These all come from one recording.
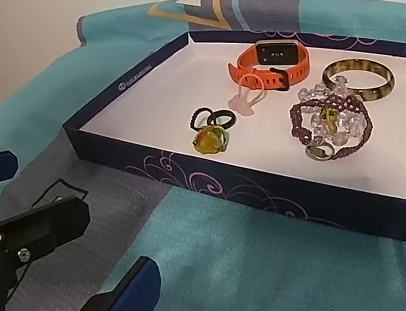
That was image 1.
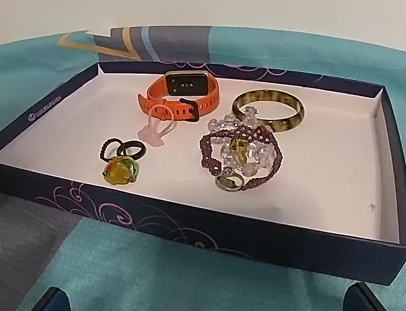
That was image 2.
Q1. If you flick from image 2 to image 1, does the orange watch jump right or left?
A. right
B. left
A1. A

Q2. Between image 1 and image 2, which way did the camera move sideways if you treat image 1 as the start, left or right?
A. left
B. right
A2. B

